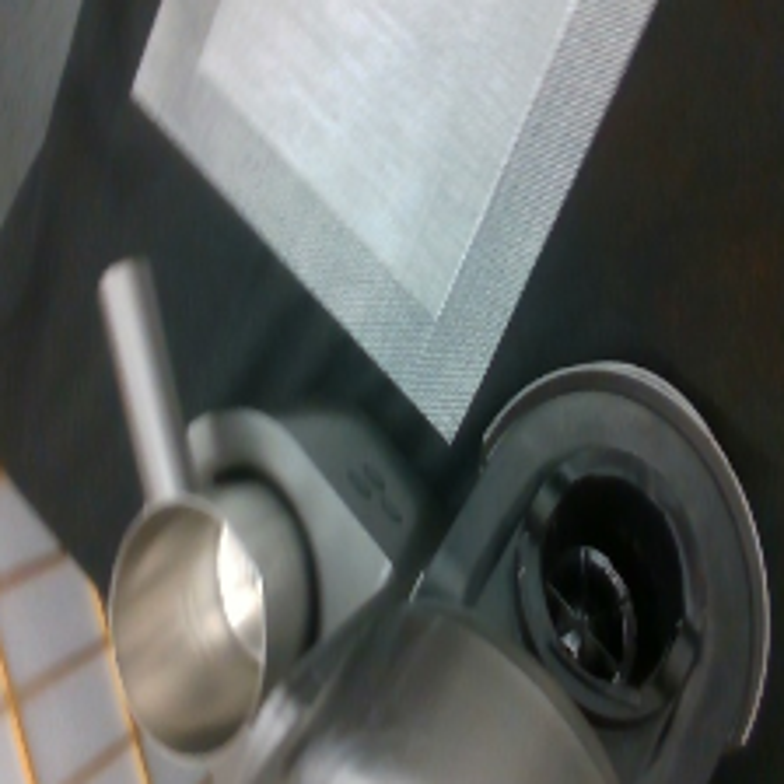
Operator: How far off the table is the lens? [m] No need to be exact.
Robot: 0.56m
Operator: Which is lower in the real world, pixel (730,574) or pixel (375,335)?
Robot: pixel (375,335)
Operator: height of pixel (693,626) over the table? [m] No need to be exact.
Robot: 0.27m
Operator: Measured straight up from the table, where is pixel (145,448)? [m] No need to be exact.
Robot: 0.18m
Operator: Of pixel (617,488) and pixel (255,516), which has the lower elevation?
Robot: pixel (255,516)
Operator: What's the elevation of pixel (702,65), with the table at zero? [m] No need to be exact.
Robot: 0.00m
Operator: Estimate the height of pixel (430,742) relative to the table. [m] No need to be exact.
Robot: 0.37m
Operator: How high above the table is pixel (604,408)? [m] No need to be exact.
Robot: 0.25m
